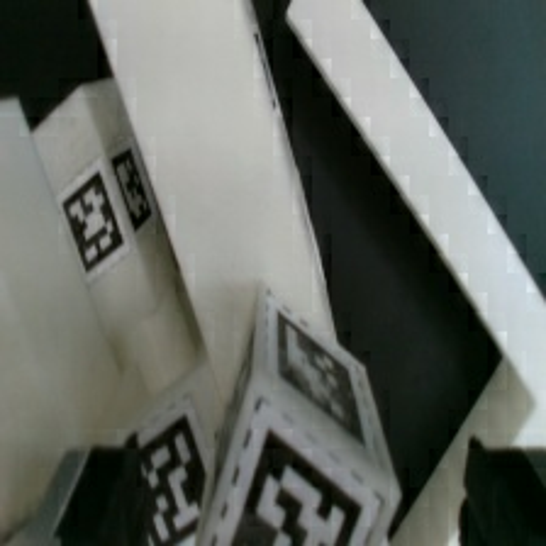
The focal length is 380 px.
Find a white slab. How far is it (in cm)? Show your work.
Pixel: (225, 181)
Edges: (158, 198), (288, 155)
Size in the image = √((288 - 158)² + (198 - 155)²) = 137 px
Physical size ≈ 3.3 cm
Depth = focal length × physical size / size in the image = 380 × 3.3 / 137 = 9.2 cm
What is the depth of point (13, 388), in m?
0.104
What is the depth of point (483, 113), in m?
0.186
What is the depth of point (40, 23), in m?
0.182
